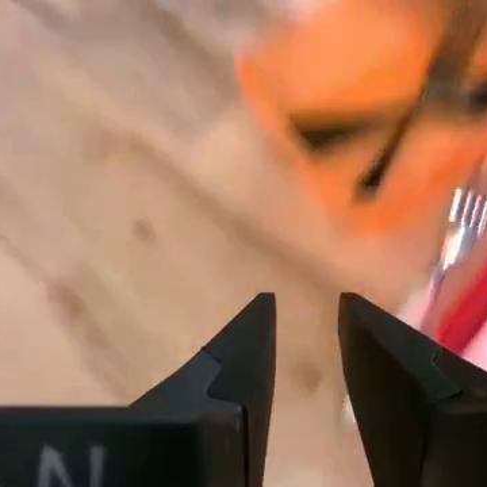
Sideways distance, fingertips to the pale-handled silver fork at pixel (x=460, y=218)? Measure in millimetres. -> 102 mm to the right
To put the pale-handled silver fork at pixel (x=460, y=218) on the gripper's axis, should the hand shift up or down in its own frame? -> down
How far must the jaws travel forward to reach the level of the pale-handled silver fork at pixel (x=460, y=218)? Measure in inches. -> 6.3 in
